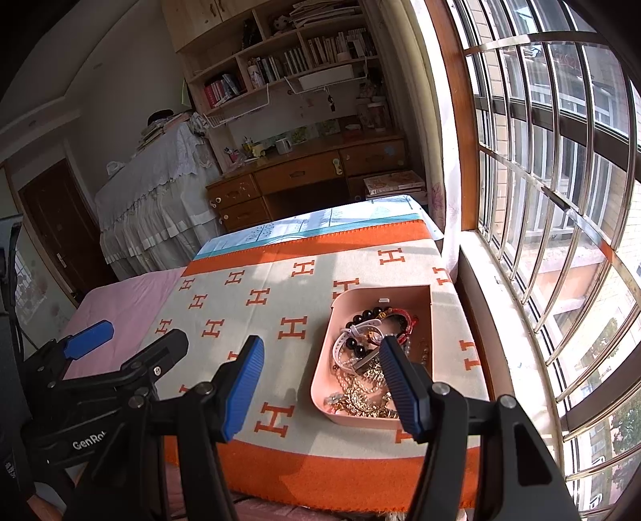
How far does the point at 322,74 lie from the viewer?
1019 mm

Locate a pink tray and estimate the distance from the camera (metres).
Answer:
(327, 356), 0.288 metres

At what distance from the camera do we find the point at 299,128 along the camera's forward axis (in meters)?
1.53

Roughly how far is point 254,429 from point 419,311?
0.900ft

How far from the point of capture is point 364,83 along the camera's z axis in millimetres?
1218

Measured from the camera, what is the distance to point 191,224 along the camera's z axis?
1.42 m

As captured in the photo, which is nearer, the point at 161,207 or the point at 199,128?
the point at 199,128

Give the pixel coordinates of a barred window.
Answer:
[561,200]

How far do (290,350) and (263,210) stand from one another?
1206 mm

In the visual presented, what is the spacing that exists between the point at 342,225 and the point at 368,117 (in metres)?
1.13

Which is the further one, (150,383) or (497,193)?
(497,193)

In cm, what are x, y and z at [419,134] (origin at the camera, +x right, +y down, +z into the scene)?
(35.0, -50.5, 71.9)

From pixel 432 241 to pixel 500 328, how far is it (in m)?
0.44

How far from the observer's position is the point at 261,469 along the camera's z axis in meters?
0.22

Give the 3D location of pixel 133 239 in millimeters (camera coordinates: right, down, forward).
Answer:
(-1532, -299, 1551)

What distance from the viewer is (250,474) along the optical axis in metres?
0.21

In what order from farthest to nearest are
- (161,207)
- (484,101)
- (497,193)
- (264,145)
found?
(264,145) → (161,207) → (497,193) → (484,101)

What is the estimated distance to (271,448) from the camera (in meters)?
0.24

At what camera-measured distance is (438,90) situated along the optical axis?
1.631 ft
